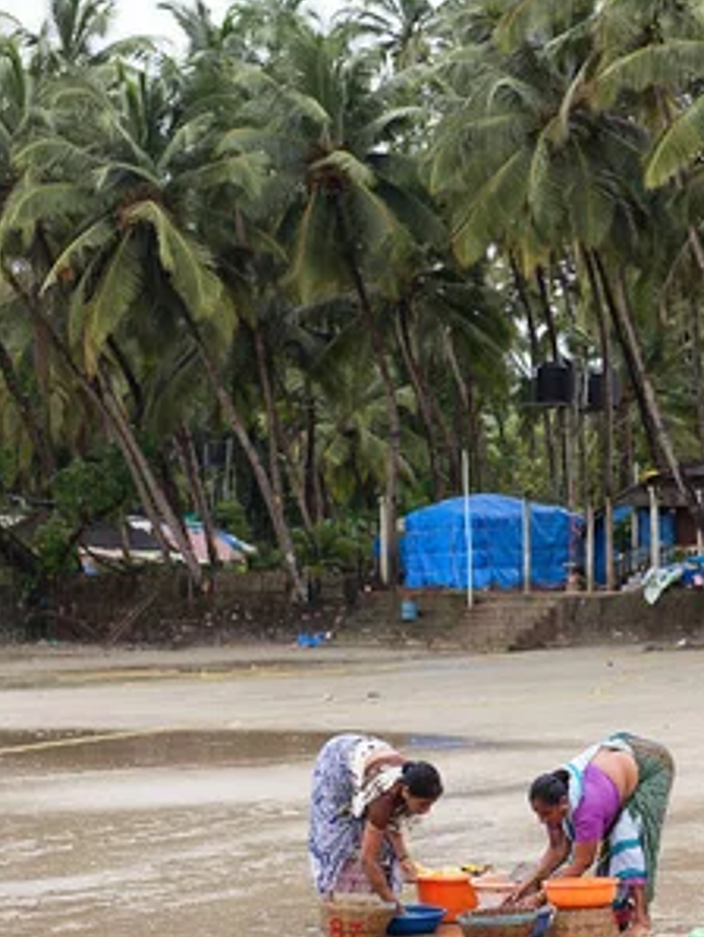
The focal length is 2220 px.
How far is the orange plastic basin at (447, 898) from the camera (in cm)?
946.1
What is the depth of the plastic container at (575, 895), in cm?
867.2
